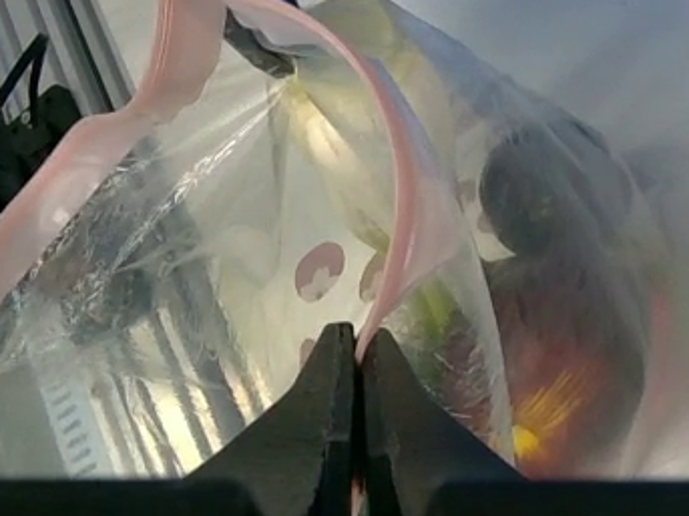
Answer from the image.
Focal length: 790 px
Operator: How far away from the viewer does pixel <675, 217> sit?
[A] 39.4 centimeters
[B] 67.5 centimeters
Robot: A
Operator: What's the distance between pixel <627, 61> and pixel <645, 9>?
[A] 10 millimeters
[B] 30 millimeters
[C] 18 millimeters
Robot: B
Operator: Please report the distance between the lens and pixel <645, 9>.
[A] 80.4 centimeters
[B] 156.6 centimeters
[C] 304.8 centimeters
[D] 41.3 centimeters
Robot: D
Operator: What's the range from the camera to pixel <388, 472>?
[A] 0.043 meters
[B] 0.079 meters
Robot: B
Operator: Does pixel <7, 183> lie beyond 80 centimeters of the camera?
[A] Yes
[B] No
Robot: B
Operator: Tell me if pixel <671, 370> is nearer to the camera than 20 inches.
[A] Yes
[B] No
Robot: A
